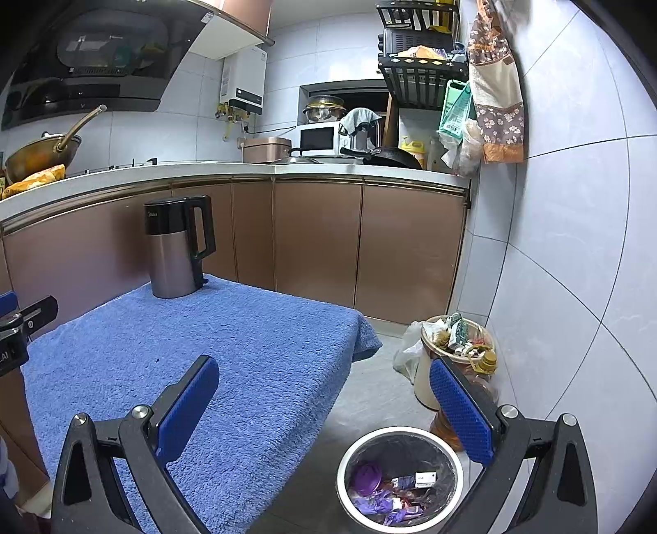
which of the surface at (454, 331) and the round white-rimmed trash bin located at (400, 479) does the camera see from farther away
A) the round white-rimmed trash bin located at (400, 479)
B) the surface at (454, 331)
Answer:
B
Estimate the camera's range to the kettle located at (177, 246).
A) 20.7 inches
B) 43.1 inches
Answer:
A
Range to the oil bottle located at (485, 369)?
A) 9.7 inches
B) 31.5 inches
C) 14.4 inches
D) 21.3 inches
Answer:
D
